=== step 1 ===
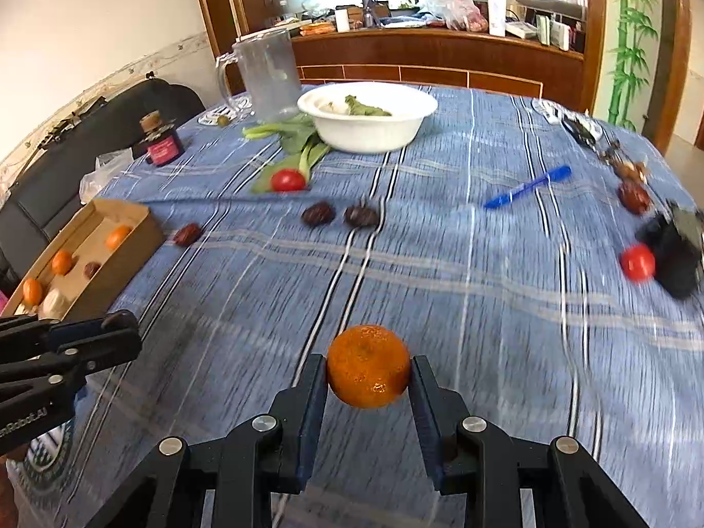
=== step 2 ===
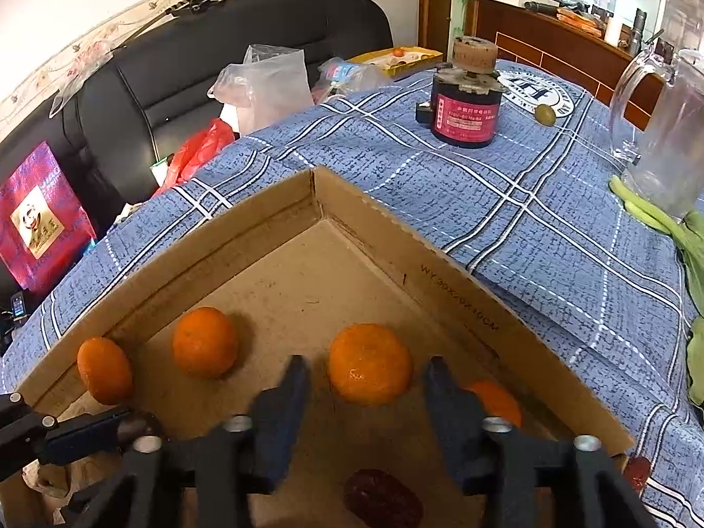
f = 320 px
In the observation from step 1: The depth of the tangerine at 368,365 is 11.0 centimetres.
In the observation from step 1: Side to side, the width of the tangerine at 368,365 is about 3.1 centimetres.
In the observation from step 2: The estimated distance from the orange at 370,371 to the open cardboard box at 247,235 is 10.0 centimetres.
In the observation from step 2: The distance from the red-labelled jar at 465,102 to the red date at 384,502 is 24.8 centimetres.
